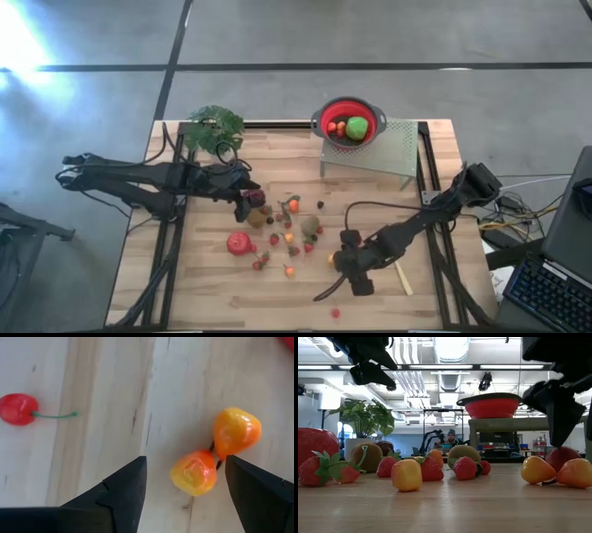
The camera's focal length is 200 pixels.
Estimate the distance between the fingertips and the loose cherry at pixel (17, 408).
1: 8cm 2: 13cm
2
